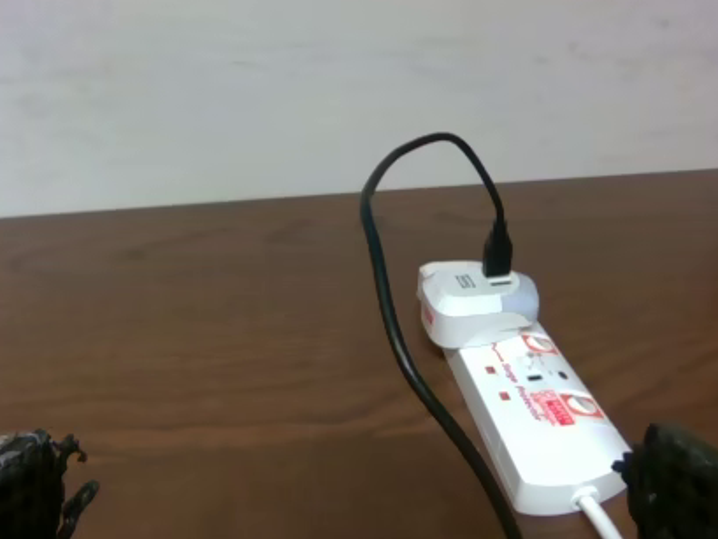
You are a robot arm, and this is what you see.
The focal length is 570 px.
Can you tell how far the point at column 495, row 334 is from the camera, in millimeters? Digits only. 355
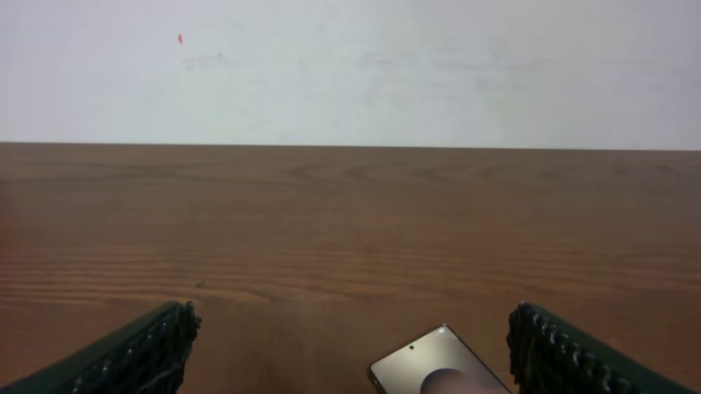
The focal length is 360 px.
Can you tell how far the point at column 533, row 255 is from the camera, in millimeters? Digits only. 386
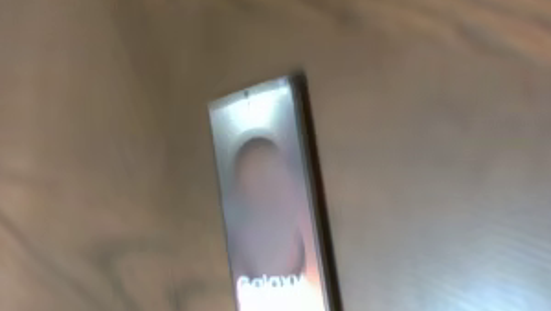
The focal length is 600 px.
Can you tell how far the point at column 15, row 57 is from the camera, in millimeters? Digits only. 581
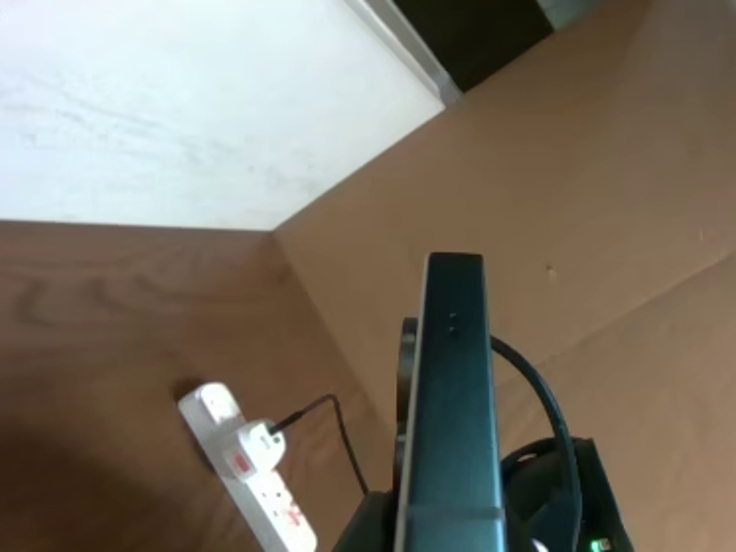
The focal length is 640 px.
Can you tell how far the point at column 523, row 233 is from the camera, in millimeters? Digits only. 945
